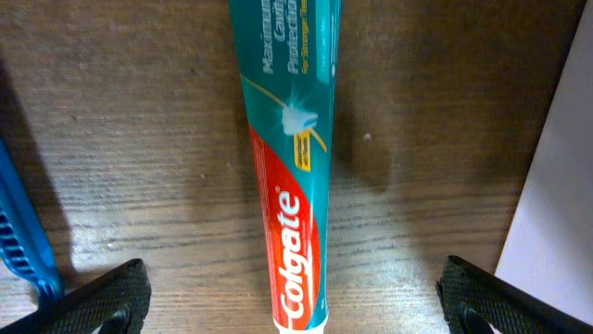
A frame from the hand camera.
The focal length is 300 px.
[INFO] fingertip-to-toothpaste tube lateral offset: Left: 0.1 inches.
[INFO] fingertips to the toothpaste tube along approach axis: 0.5 inches.
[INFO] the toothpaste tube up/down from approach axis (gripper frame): Up: 2.8 inches.
